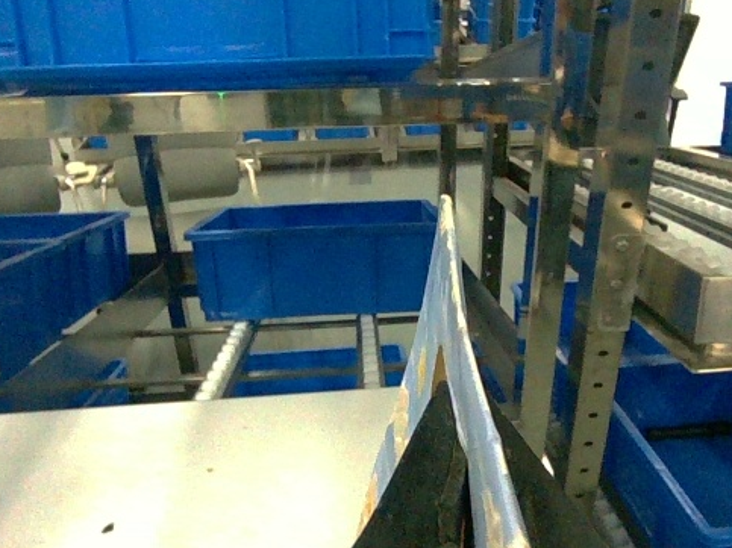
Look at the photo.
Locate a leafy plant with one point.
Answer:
No leafy plant in view, so I can't say.
Okay, the perforated steel post at (611, 186) versus the spot at pixel (47, 14): which one's closer to the camera?
Answer:
the spot at pixel (47, 14)
